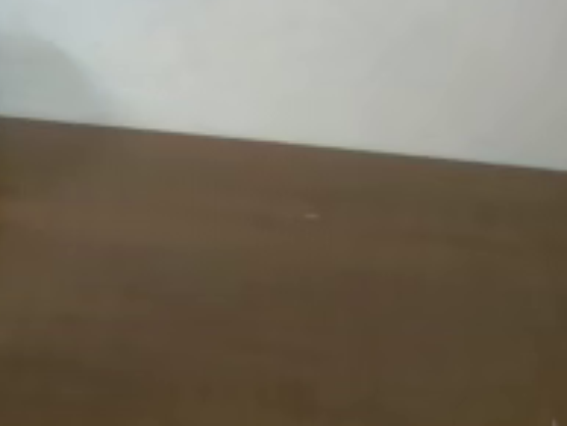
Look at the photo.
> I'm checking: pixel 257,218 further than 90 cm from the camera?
Nope.
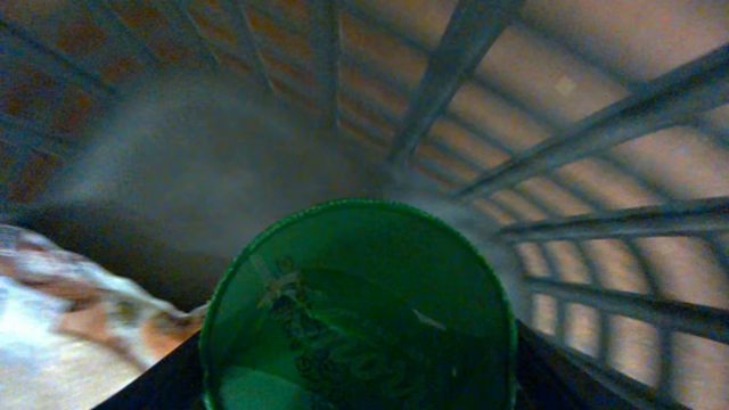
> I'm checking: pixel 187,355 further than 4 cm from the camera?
Yep.
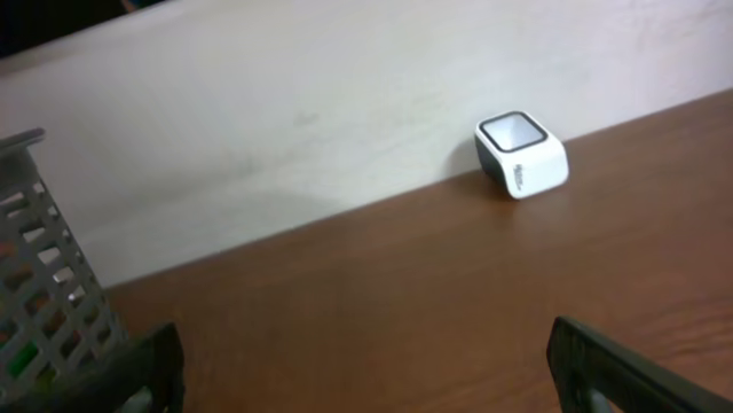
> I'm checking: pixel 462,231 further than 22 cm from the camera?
Yep.
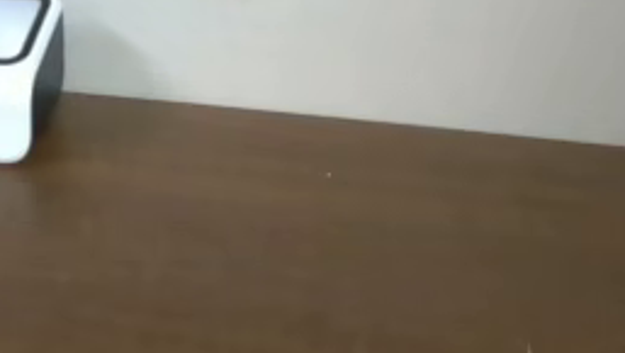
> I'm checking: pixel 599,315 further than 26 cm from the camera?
Yep.
